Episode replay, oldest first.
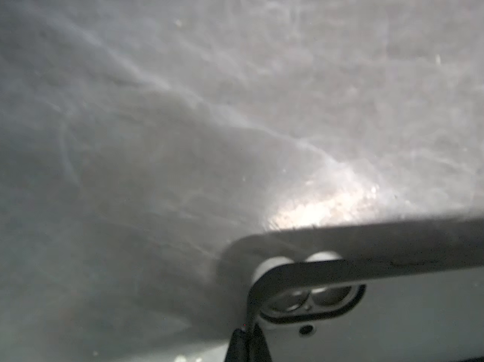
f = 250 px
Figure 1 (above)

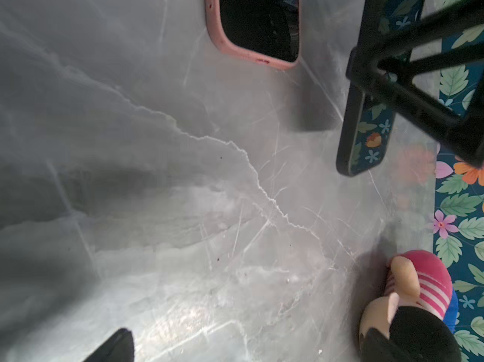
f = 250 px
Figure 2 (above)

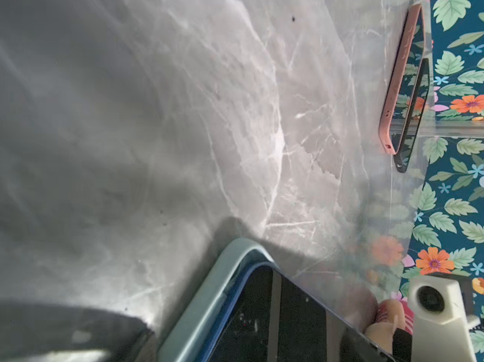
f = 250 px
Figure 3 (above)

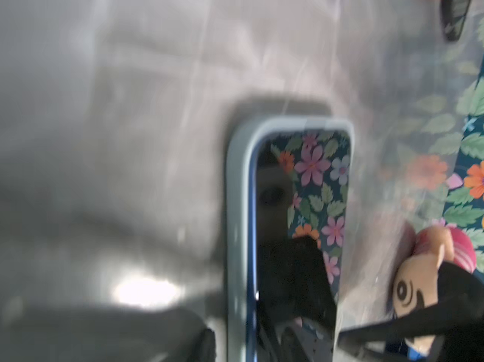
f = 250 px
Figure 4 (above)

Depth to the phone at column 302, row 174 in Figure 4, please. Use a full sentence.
The distance between the lens and the phone at column 302, row 174 in Figure 4 is 11.2 centimetres.

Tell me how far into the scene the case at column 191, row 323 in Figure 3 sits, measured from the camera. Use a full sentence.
As far as I can tell, the case at column 191, row 323 in Figure 3 is 9.8 centimetres from the camera.

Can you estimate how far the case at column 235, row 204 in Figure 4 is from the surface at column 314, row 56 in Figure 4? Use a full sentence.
The segment joining the surface at column 314, row 56 in Figure 4 and the case at column 235, row 204 in Figure 4 has a length of 7.2 centimetres.

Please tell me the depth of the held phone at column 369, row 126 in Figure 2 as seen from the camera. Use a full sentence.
The depth of the held phone at column 369, row 126 in Figure 2 is 18.5 centimetres.

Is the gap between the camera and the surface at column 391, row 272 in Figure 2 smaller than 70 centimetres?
yes

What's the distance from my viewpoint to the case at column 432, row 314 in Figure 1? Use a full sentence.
The distance between the lens and the case at column 432, row 314 in Figure 1 is 10.9 centimetres.

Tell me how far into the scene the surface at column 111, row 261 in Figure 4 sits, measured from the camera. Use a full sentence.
The range from the camera to the surface at column 111, row 261 in Figure 4 is 6.5 centimetres.

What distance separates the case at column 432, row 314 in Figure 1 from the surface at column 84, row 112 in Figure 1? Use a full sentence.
The actual distance between the case at column 432, row 314 in Figure 1 and the surface at column 84, row 112 in Figure 1 is close to 15.5 centimetres.

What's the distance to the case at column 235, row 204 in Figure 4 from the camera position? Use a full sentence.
Along the camera's viewing axis, the case at column 235, row 204 in Figure 4 is 8.8 centimetres out.

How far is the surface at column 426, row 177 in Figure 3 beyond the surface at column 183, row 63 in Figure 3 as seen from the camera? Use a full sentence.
From the viewpoint, the surface at column 426, row 177 in Figure 3 is farther than the surface at column 183, row 63 in Figure 3 by approximately 66.9 centimetres.

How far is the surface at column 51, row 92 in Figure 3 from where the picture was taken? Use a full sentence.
As far as I can tell, the surface at column 51, row 92 in Figure 3 is 6.7 centimetres from the camera.

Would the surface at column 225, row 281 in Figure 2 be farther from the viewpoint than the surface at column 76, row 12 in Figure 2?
yes

